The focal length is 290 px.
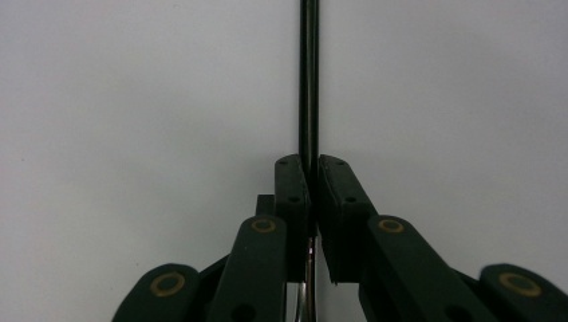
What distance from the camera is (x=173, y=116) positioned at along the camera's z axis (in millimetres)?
115

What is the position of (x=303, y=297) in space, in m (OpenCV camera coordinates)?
(0.007, 0.043, 0.092)

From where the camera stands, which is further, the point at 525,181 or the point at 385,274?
the point at 525,181

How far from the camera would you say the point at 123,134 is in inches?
4.54

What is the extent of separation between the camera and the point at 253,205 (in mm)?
113

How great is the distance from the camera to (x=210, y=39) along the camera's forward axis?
0.115 meters

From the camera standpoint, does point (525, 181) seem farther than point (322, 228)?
Yes

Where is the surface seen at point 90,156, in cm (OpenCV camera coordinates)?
(-7.7, -0.2, 11.6)

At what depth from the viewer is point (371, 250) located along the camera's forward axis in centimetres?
6.9

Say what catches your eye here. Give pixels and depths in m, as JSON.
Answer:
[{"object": "thin black-handled brush", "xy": [308, 81], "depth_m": 0.109}, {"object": "worktop", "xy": [122, 101], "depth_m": 0.116}]

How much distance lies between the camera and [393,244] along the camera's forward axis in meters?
0.065

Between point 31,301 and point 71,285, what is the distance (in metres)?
0.017

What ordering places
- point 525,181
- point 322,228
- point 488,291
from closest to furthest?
point 488,291 → point 322,228 → point 525,181

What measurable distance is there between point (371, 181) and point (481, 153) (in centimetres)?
4.3

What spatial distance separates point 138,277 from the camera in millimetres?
114

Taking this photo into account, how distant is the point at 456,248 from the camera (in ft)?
0.363

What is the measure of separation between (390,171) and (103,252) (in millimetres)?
117
